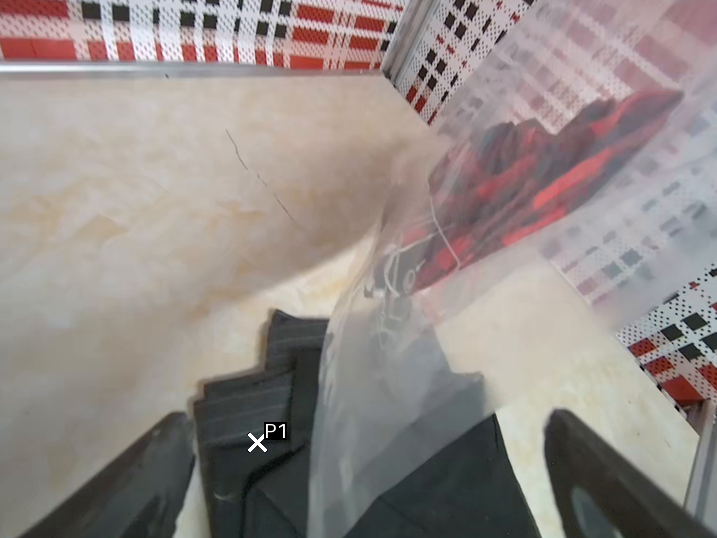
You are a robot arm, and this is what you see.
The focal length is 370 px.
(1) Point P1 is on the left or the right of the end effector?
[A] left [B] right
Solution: A
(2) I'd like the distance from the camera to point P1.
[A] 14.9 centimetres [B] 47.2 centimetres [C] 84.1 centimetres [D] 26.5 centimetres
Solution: D
